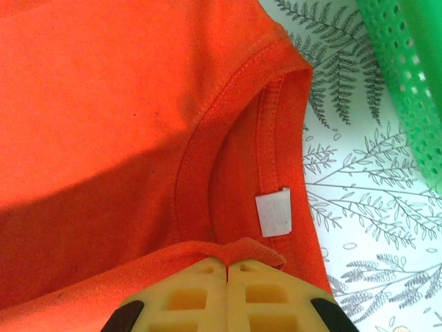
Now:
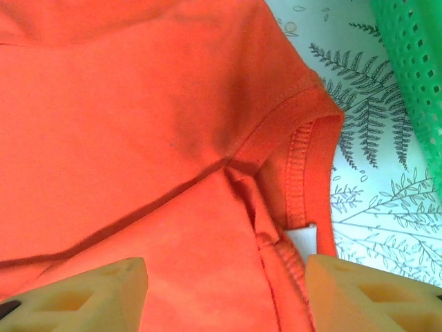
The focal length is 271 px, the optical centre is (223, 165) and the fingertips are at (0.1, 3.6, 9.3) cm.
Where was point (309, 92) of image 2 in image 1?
[274, 46]
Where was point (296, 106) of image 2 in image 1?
[262, 62]
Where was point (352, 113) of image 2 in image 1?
[322, 69]
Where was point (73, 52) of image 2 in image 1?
[20, 20]
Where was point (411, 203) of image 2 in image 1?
[386, 158]
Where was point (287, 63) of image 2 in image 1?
[250, 16]
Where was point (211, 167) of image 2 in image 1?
[178, 134]
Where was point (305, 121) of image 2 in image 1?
[273, 79]
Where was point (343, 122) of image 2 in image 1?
[313, 78]
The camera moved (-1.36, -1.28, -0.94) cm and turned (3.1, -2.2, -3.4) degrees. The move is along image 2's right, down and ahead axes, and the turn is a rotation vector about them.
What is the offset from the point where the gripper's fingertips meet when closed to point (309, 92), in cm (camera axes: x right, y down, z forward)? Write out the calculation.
In image 1: (274, 46)
Lens distortion: small
With the camera's turn undone = (274, 46) rotated by (-3.1, 2.2, 3.4) degrees = (290, 66)
Disparity in y = 66 - 92 = -26 px
Pixels from centre = 66 - 165 = -99 px
Depth = (focal length · move down - pixels from centre · move ahead) / disparity = (271 · (-1.28) - (-99) · (-0.94)) / (-26) = (-346.88 - 93.06) / (-26) = -439.94 / (-26) = 16.9 cm
Right of the camera = (x - centre x) · depth / focal length = (309 - 223) · 16.9 / 271 = 5.4 cm
Down from the camera = (y - centre y) · depth / focal length = (92 - 165) · 16.9 / 271 = -4.6 cm
From the fingertips = (right, down, depth) - fingertips = (5.4, -4.6, 16.9) - (0.1, 3.6, 9.3) = (5.3, -8.2, 7.6) cm
Between the fingers? no
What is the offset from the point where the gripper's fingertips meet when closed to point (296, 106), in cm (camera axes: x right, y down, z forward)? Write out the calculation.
In image 1: (262, 62)
Lens distortion: small
With the camera's turn undone = (262, 62) rotated by (-3.1, 2.2, 3.4) degrees = (277, 81)
Disparity in y = 81 - 106 = -25 px
Pixels from centre = 81 - 165 = -84 px
Depth = (focal length · move down - pixels from centre · move ahead) / disparity = (271 · (-1.28) - (-84) · (-0.94)) / (-25) = (-346.88 - 78.96) / (-25) = -425.84 / (-25) = 17.0 cm
Right of the camera = (x - centre x) · depth / focal length = (296 - 223) · 17.0 / 271 = 4.6 cm
Down from the camera = (y - centre y) · depth / focal length = (106 - 165) · 17.0 / 271 = -3.7 cm
From the fingertips = (right, down, depth) - fingertips = (4.6, -3.7, 17.0) - (0.1, 3.6, 9.3) = (4.5, -7.3, 7.7) cm
Between the fingers? no
